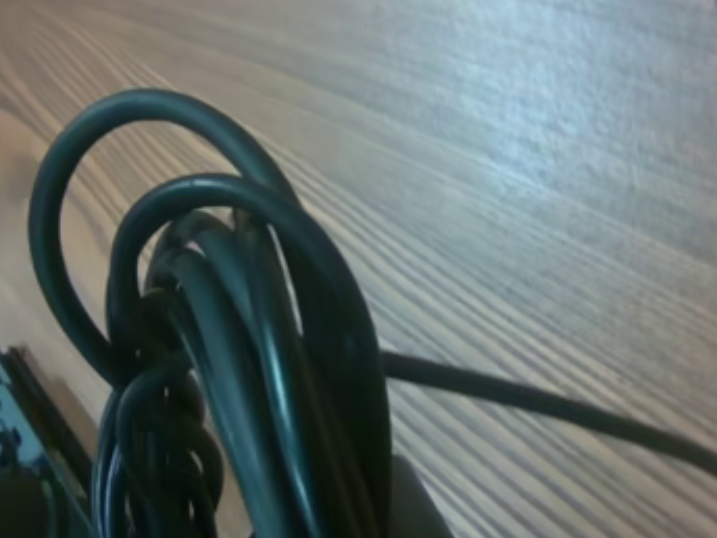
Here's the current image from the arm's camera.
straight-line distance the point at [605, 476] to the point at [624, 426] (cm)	1.9
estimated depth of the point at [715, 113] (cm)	22.2
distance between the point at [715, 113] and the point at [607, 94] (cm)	3.8
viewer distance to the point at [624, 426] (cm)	23.1
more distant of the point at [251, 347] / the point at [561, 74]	point at [561, 74]
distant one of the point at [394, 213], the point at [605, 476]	point at [394, 213]
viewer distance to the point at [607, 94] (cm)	24.5
